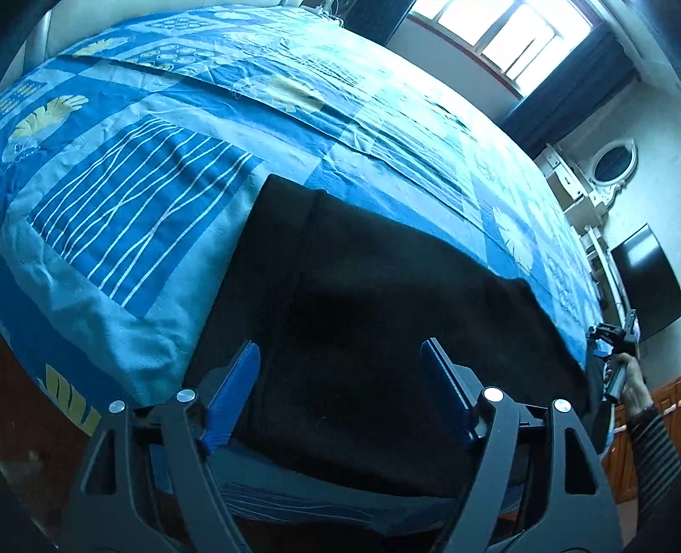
- the spot at x=199, y=239 range from camera (cm): 14.7
- sensor-to-spot at x=204, y=67 distance (cm): 24.9
- the spot at x=135, y=356 observed depth (cm): 10.0
- the spot at x=351, y=427 distance to camera (cm): 12.8
- the spot at x=559, y=230 z-depth (cm): 66.1
- camera depth of the spot at x=352, y=359 (cm): 14.7
- range to the spot at x=181, y=161 (cm): 16.4
